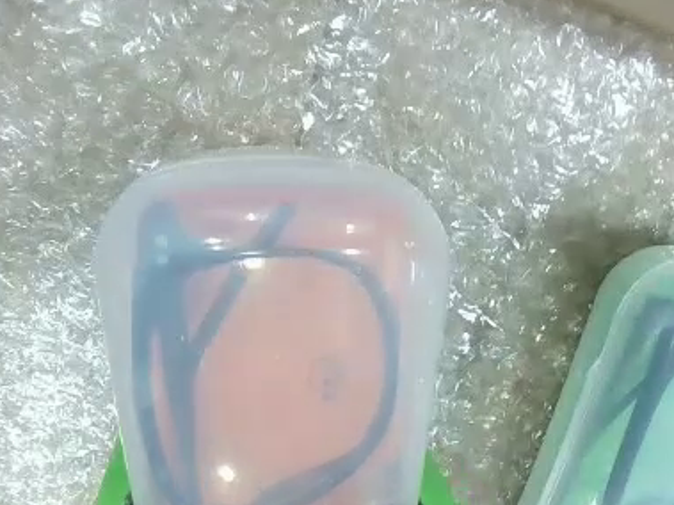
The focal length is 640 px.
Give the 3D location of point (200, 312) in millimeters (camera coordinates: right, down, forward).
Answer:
(-24, 10, 110)

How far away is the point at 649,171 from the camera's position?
0.493 ft

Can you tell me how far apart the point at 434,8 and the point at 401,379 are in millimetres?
82

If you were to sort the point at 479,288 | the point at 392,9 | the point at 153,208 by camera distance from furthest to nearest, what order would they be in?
1. the point at 479,288
2. the point at 392,9
3. the point at 153,208

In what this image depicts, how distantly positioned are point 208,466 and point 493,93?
0.336ft

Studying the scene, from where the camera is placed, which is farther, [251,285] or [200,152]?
[200,152]

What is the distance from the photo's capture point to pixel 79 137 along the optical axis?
0.14 m

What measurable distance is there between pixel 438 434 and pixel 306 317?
78 millimetres

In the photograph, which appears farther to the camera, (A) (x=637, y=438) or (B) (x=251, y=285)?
(A) (x=637, y=438)

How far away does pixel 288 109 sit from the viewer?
144 mm

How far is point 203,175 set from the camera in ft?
0.35

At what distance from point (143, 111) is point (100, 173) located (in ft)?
0.06

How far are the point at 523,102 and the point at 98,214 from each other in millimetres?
105

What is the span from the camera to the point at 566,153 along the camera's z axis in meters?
0.15

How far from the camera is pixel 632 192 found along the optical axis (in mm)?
152

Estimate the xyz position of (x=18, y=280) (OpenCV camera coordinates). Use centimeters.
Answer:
(-8.3, 0.6, 15.4)

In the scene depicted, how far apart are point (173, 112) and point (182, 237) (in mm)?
47

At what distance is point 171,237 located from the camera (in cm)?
10.8

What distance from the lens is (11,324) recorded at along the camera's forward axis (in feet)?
0.52

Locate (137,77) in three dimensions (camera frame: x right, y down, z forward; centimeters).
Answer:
(-4.6, -4.1, 14.0)

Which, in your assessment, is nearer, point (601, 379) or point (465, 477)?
point (601, 379)

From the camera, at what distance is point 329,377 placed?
0.372 feet

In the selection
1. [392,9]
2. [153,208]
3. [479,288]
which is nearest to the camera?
[153,208]
